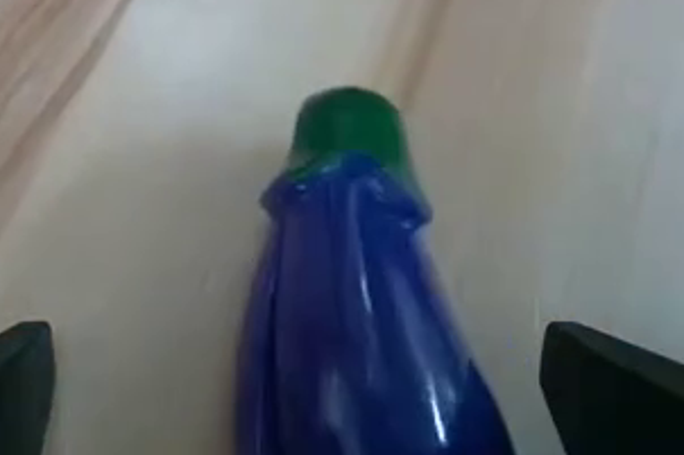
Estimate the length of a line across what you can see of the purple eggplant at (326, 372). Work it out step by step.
Real size ~ 3.2 cm
Edge pixels: (235, 404), (456, 329)
Apparent size = sqrt((456 - 235)**2 + (404 - 329)**2) = 233 px
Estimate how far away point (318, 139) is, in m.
0.109
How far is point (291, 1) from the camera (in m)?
0.141
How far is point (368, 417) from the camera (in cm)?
9.1
